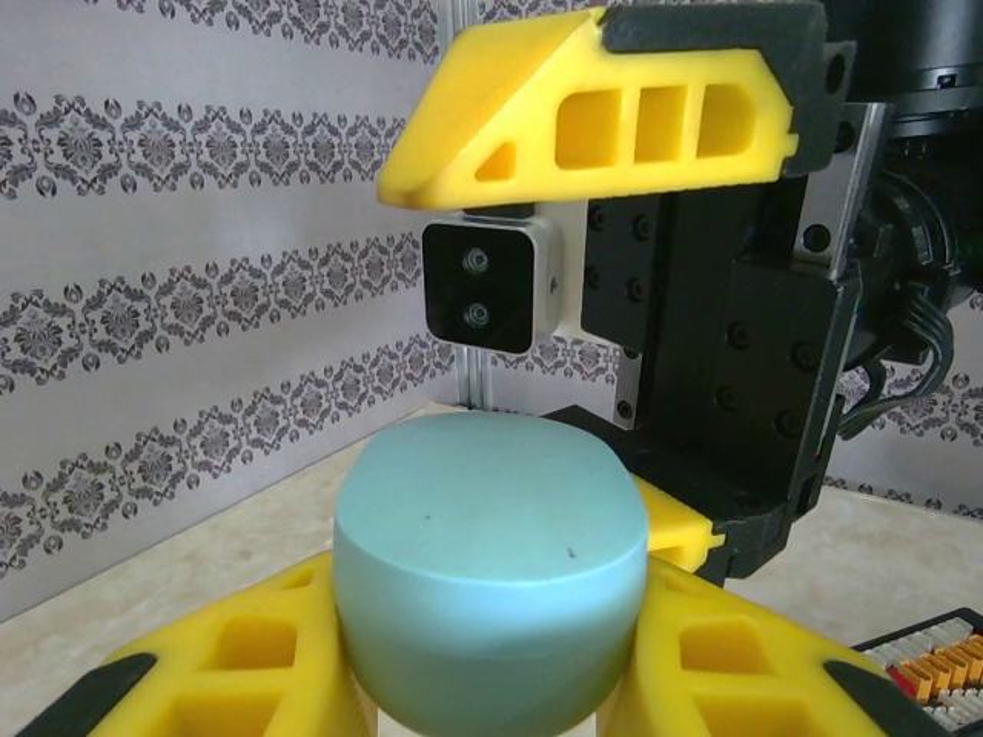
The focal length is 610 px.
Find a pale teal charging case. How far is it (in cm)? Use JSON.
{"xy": [493, 530], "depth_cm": 6.6}
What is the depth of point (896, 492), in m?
0.631
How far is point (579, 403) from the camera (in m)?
0.822
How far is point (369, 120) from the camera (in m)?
0.677
